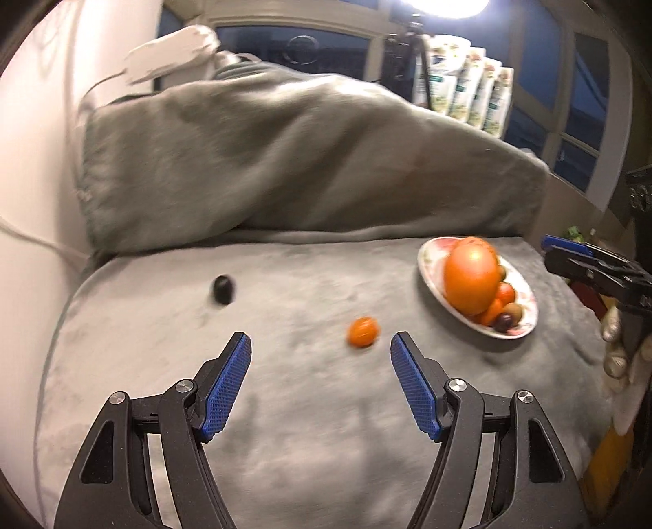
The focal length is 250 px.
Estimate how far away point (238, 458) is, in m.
0.126
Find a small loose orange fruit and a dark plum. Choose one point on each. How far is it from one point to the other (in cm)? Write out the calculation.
Small loose orange fruit: at (362, 332), depth ≈ 20.6 cm
Dark plum: at (222, 289), depth ≈ 22.4 cm
Offset across the image ≈ 13.3 cm
Depth offset = 22.4 − 20.6 = 1.8 cm
Distance = √(offset across the image² + depth offset²) = √(13.3² + 1.8²) = 13.4 cm
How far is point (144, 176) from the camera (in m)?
0.216
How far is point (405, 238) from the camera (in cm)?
37.8
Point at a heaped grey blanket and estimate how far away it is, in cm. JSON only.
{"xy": [285, 163], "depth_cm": 24.8}
